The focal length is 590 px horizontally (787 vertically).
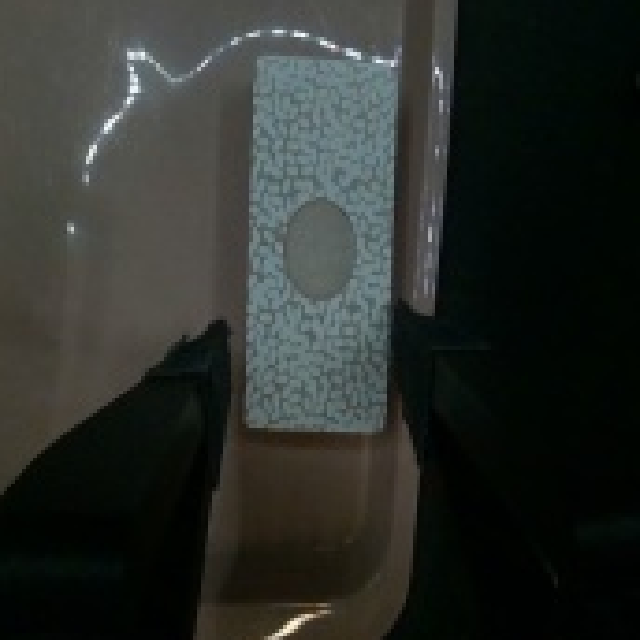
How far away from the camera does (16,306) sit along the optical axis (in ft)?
0.548

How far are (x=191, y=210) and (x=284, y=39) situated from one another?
0.047 m

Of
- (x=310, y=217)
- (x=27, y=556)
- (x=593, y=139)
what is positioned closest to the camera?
(x=27, y=556)

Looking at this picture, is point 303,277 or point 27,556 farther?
point 303,277

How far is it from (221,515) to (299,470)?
25 mm

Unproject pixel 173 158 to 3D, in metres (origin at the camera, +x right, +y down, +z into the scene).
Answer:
(-0.044, -0.036, 0.169)

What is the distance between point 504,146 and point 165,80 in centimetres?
10.5

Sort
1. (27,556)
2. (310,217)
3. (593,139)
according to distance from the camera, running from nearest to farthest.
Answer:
1. (27,556)
2. (310,217)
3. (593,139)

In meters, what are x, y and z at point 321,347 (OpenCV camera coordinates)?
(0.000, 0.005, 0.158)

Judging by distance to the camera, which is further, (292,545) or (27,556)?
(292,545)

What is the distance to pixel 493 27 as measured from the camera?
0.596 ft

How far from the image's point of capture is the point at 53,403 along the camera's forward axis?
0.556 ft

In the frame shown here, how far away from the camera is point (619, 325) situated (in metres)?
0.188

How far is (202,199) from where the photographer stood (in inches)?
6.69

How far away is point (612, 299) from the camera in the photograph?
0.613 ft

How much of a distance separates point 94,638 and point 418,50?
14.6 centimetres

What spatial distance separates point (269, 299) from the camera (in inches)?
6.18

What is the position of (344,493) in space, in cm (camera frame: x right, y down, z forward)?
(0.7, 3.9, 17.8)

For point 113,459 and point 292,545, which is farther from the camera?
point 292,545

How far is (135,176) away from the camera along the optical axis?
0.552 feet

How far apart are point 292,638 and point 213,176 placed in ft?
0.334

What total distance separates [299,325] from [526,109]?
90mm

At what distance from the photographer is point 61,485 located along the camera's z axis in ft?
0.258
